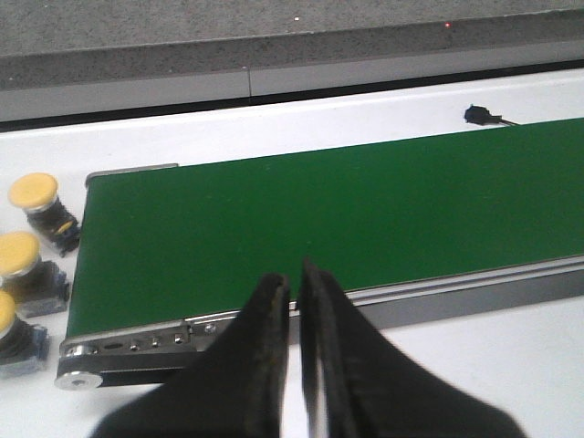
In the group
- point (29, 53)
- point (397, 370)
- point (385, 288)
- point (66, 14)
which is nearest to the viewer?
point (397, 370)

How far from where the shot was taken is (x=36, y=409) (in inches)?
12.99

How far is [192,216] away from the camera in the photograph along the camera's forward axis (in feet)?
1.193

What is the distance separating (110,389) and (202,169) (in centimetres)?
18.8

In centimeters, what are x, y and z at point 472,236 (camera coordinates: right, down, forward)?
(14.1, 3.0, 35.3)

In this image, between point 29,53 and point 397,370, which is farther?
point 29,53

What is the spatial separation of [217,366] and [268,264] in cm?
26.3

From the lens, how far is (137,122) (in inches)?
21.45

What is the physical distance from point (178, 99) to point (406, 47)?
0.945 feet

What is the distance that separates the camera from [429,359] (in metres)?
0.358

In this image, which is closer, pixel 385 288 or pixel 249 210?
pixel 385 288

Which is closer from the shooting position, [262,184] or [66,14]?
[262,184]

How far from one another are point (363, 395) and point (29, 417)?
13.97 inches

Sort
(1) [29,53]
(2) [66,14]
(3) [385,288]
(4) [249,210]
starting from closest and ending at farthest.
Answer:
(3) [385,288] → (4) [249,210] → (1) [29,53] → (2) [66,14]

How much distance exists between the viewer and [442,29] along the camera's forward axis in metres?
0.540

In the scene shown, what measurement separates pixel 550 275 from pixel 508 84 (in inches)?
13.60

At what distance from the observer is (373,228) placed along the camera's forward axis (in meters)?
0.358

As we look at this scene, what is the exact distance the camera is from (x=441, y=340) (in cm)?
36.8

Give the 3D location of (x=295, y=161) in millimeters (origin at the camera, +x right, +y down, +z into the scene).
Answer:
(2, -34, 408)

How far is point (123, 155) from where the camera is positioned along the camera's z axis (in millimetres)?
505

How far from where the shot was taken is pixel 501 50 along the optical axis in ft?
1.941

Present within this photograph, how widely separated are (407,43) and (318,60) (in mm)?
109

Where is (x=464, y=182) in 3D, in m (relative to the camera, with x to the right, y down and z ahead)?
(0.150, -0.015, 0.392)
